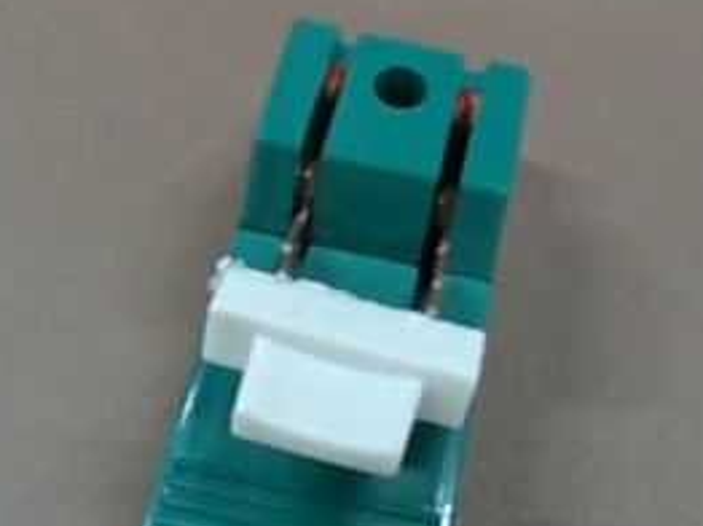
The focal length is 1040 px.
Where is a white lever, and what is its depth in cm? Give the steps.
Pixel: (334, 374)
Edge pixels: (204, 340), (466, 411)
Size in the image = √((466 - 204)² + (411 - 340)²) = 271 px
True size ≈ 3.7 cm
Depth = focal length × true size / size in the image = 1040 × 3.7 / 271 = 14.2 cm
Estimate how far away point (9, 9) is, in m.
0.229
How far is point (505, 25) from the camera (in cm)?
24.3
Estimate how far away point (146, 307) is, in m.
0.195
